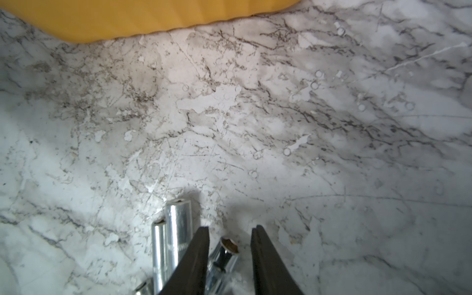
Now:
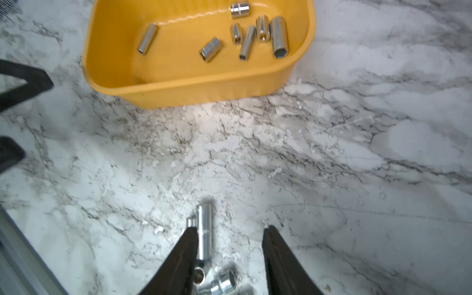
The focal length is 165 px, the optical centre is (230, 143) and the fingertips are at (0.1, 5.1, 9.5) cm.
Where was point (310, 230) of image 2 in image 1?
[353, 235]
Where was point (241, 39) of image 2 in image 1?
out of view
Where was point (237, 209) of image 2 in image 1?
[235, 205]
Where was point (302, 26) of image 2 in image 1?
out of view
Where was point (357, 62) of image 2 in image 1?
out of view
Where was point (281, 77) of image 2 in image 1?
out of view
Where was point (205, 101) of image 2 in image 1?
[177, 27]
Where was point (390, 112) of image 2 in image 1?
out of view
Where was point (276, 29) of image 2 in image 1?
out of view
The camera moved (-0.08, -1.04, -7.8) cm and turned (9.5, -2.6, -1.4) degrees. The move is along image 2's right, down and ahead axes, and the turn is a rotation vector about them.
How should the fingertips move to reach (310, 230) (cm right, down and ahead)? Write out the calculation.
Same point in image 1: (353, 235)
Lens distortion: small
Corrected for the turn = (353, 235) rotated by (-9.5, 2.6, 1.4) degrees = (378, 283)
Parallax in x = 378 - 310 = 68 px
Pixels from centre = 378 - 230 = 148 px
Depth = (focal length * move right - pixels from centre * move ahead) / parallax = (165 * (-0.08) - 148 * (-7.8)) / 68 = (-13.2 - (-1154.4)) / 68 = 1141.2 / 68 = 16.8 cm
Right of the camera ~ 8.2 cm
Down from the camera ~ 8.3 cm
From the fingertips = (right, down, depth) - fingertips = (8.2, 8.3, 16.8) - (0.1, 5.1, 9.5) = (8.1, 3.2, 7.3) cm
Between the fingers? no
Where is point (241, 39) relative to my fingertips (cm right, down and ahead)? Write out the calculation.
Same point in image 1: out of view, so can't triangulate
Depth ~ 22.8 cm
Right of the camera ~ 1.6 cm
Down from the camera ~ -13.3 cm
From the fingertips = (right, down, depth) - fingertips = (1.6, -13.3, 22.8) - (0.1, 5.1, 9.5) = (1.5, -18.4, 13.3) cm
Between the fingers? no
